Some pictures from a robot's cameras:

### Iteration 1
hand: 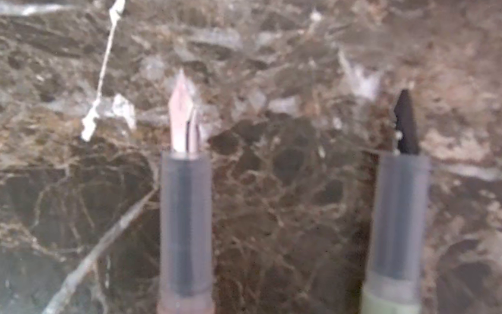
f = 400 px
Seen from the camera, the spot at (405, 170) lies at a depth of 10cm.

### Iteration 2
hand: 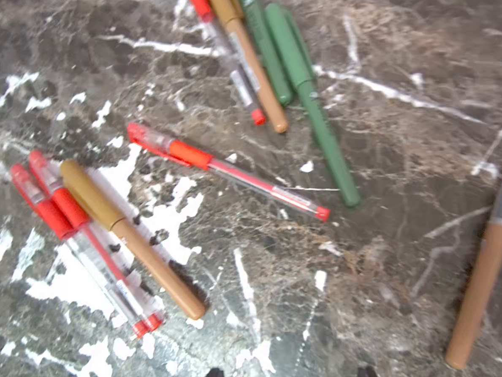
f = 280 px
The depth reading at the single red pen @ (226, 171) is 19cm.
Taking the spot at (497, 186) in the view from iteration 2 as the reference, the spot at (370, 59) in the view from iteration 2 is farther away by 3cm.

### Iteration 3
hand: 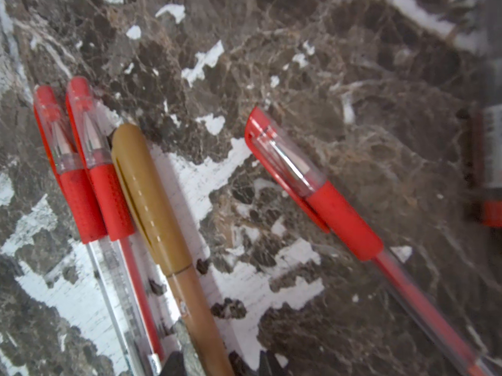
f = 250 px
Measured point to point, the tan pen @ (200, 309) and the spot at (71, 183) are 7cm apart.
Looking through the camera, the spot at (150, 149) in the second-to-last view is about 21cm away.

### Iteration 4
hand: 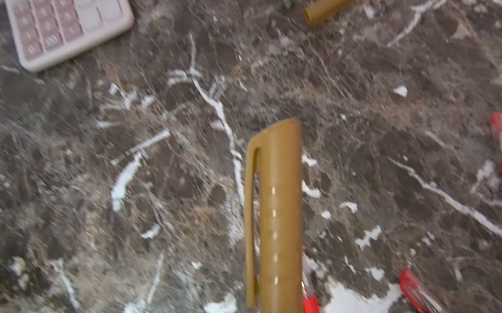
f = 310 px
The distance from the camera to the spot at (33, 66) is 33cm.
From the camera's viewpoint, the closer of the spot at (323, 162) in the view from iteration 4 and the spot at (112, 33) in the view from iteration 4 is the spot at (323, 162) in the view from iteration 4.
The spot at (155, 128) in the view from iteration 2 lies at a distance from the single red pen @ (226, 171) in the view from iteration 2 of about 7cm.
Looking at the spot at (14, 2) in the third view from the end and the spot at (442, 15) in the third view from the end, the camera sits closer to the spot at (442, 15) in the third view from the end.
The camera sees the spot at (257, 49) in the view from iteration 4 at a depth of 29cm.
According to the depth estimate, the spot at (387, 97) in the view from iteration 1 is 11cm from the camera.
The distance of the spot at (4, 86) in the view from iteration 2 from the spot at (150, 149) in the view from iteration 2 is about 14cm.
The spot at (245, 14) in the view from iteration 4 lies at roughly 31cm from the camera.
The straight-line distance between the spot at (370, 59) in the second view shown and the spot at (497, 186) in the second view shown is 11cm.
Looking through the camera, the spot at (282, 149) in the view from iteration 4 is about 9cm away.
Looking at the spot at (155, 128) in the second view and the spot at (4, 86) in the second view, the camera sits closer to the spot at (155, 128) in the second view.
